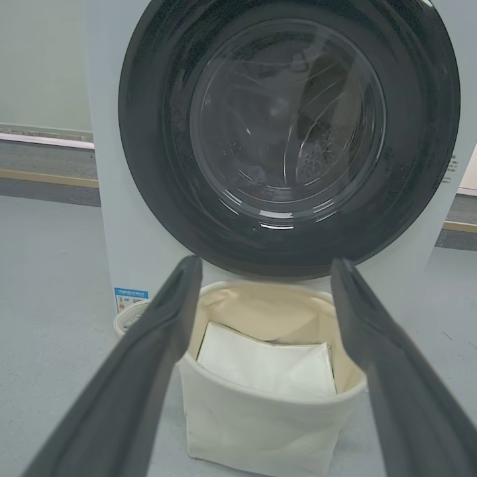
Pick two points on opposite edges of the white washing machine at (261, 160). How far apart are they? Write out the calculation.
Actual span ≈ 59.3 cm
Edges: (97, 160), (468, 160)
Apparent span = 468 - 97 = 371 px
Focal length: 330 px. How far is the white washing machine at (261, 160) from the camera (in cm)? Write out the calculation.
Depth = focal length × actual span / apparent span = 330 × 59.3 / 371 = 52.7 cm
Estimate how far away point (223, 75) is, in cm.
47.6
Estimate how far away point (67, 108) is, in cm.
136.8
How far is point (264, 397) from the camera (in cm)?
39.2
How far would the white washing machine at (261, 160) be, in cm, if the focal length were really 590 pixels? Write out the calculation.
Depth = focal length × actual span / apparent span = 590 × 59.3 / 371 = 94.3 cm
